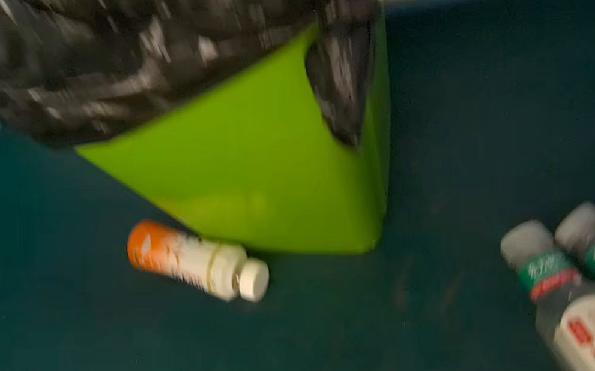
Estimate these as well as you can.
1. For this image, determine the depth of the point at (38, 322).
Depth: 56.2 cm.
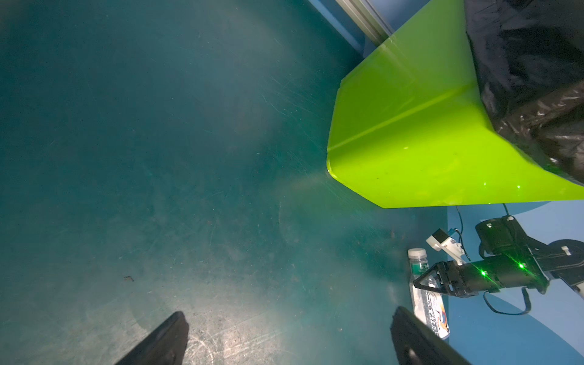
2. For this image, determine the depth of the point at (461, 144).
Depth: 23.6 cm.
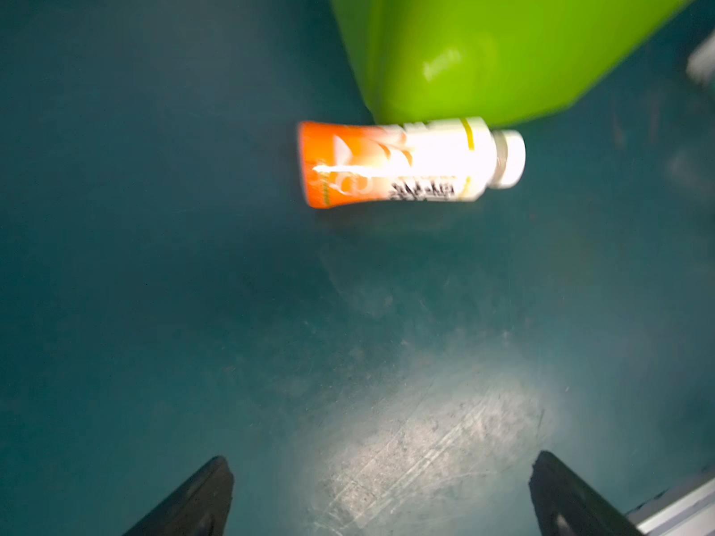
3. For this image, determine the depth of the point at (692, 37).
Depth: 33.2 cm.
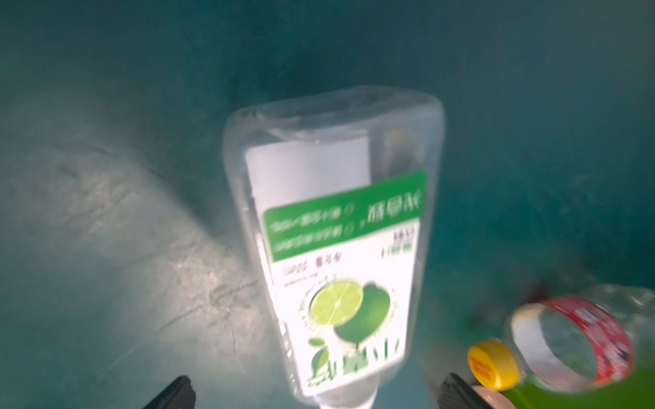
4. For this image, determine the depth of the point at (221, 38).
Depth: 8.8 cm.
